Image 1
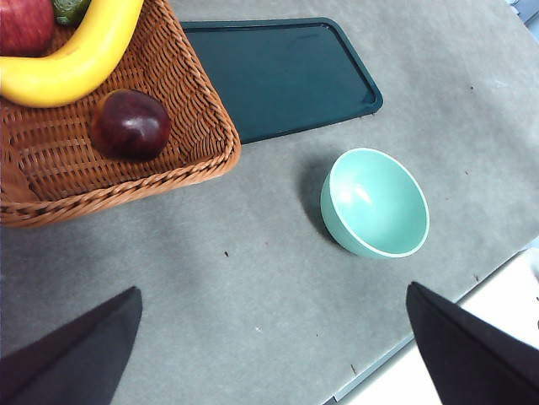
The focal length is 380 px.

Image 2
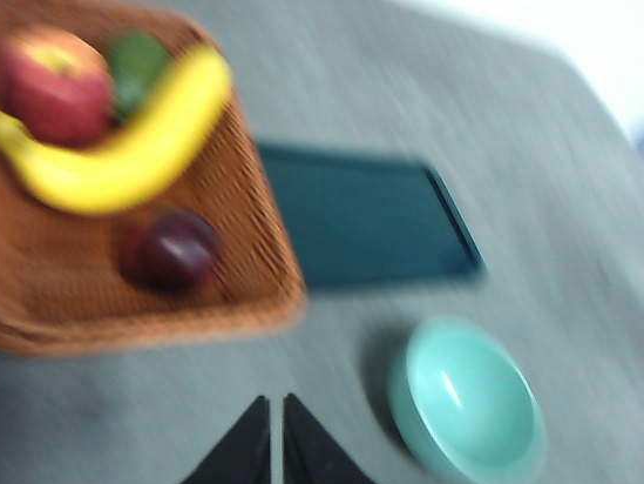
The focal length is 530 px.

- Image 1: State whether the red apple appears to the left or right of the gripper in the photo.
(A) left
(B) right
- A
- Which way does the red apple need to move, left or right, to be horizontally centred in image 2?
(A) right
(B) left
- A
